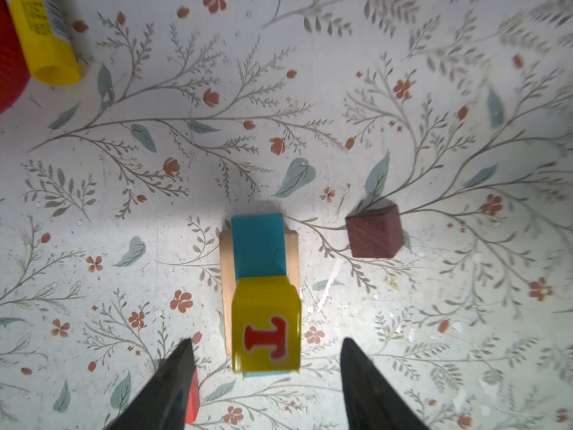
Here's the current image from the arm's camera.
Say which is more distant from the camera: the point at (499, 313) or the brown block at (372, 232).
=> the point at (499, 313)
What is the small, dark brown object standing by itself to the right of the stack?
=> A brown block
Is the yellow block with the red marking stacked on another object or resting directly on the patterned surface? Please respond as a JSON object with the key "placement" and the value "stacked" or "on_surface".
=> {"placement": "stacked"}
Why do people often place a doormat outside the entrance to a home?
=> A doormat allows people to wipe dirt and moisture from their shoes before they enter.
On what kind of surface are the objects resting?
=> A pale surface with a floral pattern
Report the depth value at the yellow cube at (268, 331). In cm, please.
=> 9.9 centimeters
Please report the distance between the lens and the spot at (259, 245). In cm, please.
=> 13.5 centimeters
